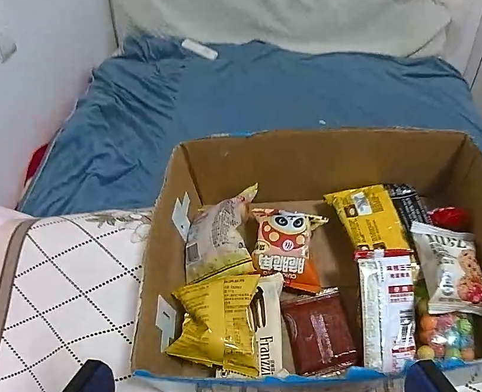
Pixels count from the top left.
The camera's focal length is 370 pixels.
What's the 3D distance the yellow bag at (x=217, y=325) to the blue sheet at (x=273, y=103)? Answer in a sentence.

The segment joining the yellow bag at (x=217, y=325) and the blue sheet at (x=273, y=103) has a length of 98.6cm.

Distance of the blue sheet at (x=273, y=103) from camera < 300cm? Reply YES or NO.

YES

Measure the straight-line distance from the surface at (x=163, y=90) to the surface at (x=378, y=231). Answer in a sentence.

The straight-line distance between the surface at (x=163, y=90) and the surface at (x=378, y=231) is 105.7cm.

Of the surface at (x=403, y=4) and the yellow bag at (x=217, y=325), which has the smaller depth? Answer in a sentence.

Of the surface at (x=403, y=4) and the yellow bag at (x=217, y=325), the lower depth value goes to the yellow bag at (x=217, y=325).

From the camera, how far is the surface at (x=185, y=3)? Answer in a sentence.

Looking through the camera, the surface at (x=185, y=3) is about 136.1cm away.

